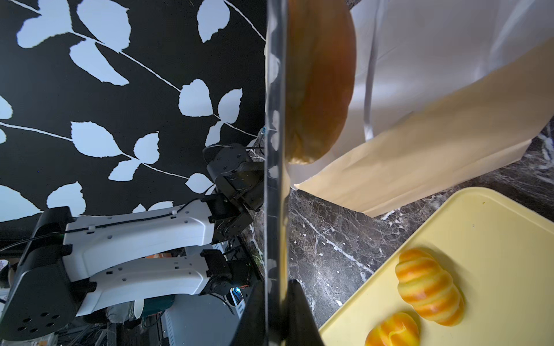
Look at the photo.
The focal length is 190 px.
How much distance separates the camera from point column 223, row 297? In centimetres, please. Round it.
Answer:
57 cm
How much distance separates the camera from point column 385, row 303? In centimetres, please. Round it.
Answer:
32 cm
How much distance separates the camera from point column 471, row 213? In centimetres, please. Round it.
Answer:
28 cm
